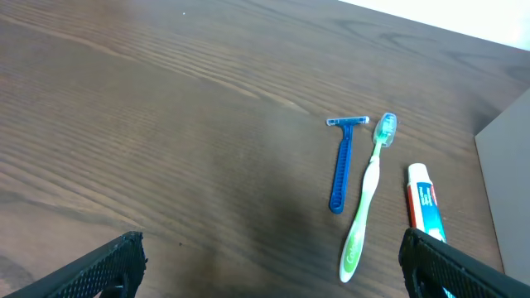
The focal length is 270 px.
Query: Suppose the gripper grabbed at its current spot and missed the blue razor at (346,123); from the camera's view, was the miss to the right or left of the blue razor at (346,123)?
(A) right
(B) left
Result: (B)
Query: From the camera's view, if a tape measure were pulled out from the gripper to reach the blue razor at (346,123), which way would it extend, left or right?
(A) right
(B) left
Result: (A)
